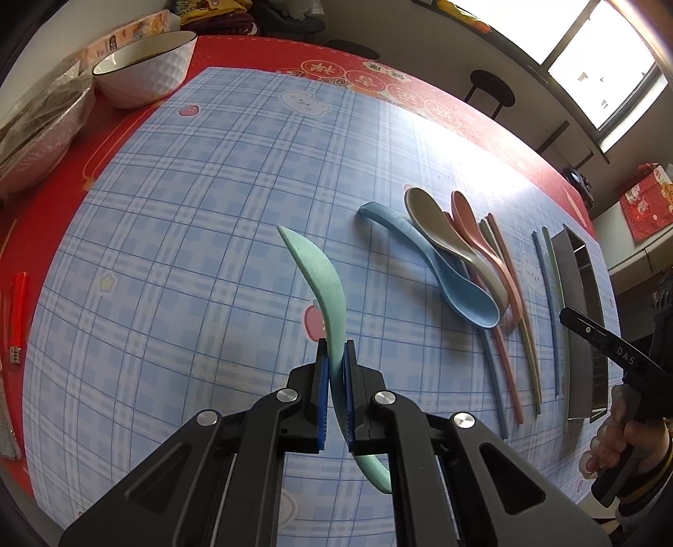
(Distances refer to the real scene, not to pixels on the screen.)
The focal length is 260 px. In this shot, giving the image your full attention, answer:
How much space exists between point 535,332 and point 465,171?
21.9cm

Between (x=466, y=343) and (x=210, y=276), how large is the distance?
0.202m

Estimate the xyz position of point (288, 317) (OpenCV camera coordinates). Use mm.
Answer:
(-29, 24, 162)

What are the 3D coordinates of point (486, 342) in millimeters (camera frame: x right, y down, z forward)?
(131, 54, 191)

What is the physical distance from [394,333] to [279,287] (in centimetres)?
8.5

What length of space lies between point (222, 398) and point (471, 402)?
0.602ft

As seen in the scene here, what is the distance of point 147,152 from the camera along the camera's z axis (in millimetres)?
179

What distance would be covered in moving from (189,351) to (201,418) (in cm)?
9.4

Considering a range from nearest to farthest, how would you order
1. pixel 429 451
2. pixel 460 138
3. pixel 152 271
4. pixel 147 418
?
1. pixel 429 451
2. pixel 147 418
3. pixel 152 271
4. pixel 460 138

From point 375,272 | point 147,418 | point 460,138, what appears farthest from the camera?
point 460,138

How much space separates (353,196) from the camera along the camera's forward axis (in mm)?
214

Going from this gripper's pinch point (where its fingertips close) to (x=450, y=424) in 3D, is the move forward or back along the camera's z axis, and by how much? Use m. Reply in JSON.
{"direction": "back", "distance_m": 0.071}

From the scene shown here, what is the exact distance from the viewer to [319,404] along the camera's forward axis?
0.233 ft

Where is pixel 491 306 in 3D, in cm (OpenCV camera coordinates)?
(13.1, 2.2, 18.8)

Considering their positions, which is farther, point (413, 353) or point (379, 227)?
point (379, 227)

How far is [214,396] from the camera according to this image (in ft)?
0.430

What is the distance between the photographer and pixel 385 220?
7.56 inches

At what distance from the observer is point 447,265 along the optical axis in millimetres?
196

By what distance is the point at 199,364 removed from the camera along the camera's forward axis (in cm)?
13.6

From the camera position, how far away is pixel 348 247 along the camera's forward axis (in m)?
0.193

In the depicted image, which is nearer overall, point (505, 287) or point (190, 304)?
point (190, 304)

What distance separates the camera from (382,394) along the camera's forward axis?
0.241 ft

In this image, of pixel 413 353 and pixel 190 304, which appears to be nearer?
pixel 190 304

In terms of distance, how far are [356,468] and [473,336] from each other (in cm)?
14.1

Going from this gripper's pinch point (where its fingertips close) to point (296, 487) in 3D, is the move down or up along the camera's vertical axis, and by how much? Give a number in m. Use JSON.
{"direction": "down", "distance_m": 0.093}

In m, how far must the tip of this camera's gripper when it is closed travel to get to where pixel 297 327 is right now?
0.039

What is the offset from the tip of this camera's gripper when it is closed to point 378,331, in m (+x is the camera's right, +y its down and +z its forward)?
(0.030, 0.001, 0.044)
